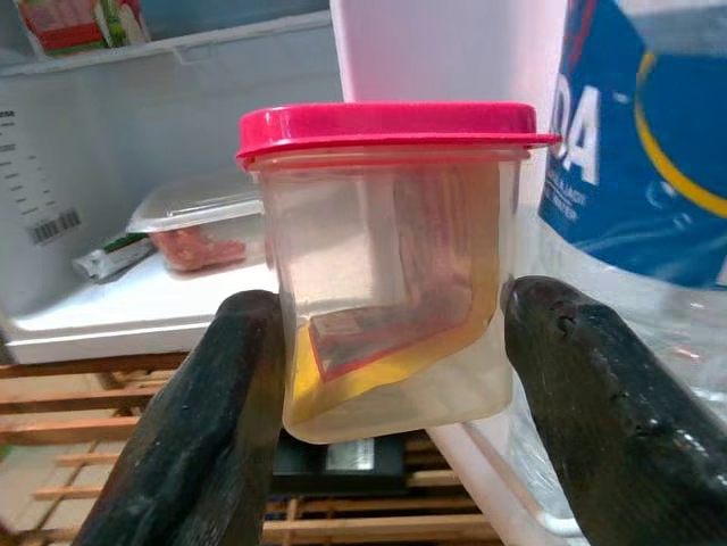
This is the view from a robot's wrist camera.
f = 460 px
What distance separates the surface at (x=5, y=358) from the pink lid seen at (x=389, y=125)? Tell me briefly.
That's roughly 45.7 centimeters.

What distance separates the surface at (x=357, y=168) from the surface at (x=521, y=145)? Tell me briefly.
That's roughly 3.2 centimeters.

What distance separates the surface at (x=40, y=433) from the surface at (x=130, y=325)? Tell me briefly.
That's roughly 9.9 centimeters.

What distance separates the surface at (x=292, y=59) from the surface at (x=18, y=274)? Tell me briefly.
That's roughly 31.2 centimeters.

